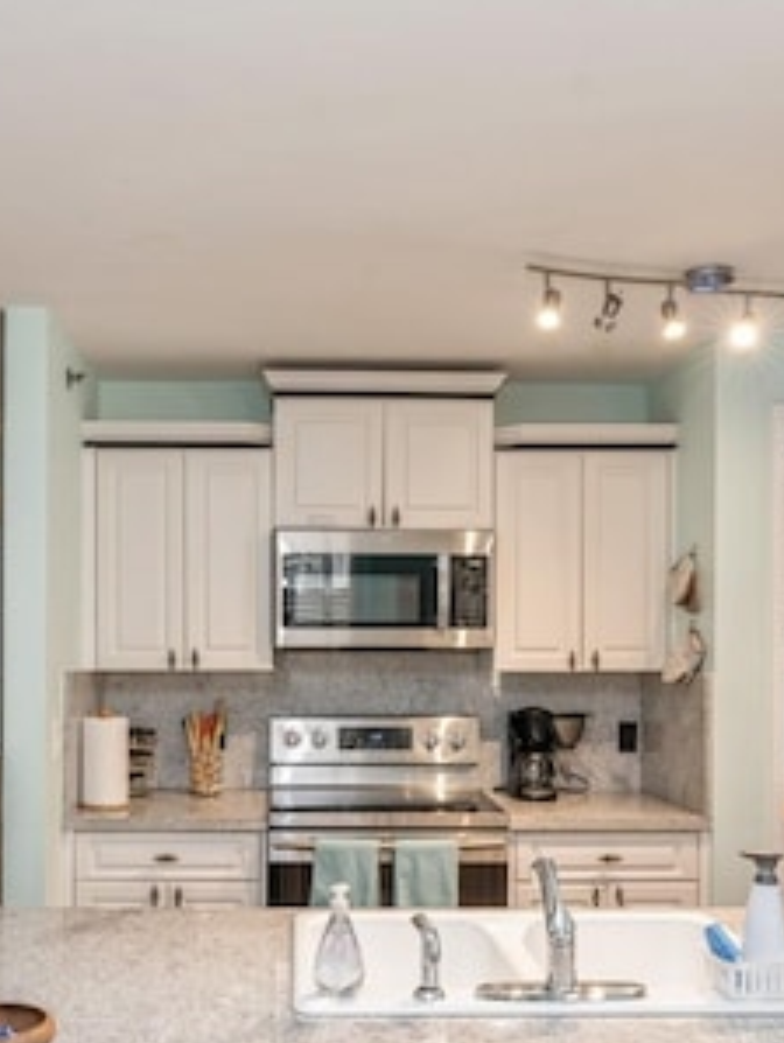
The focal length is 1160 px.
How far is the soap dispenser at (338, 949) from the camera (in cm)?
176.4
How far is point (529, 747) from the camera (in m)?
4.18
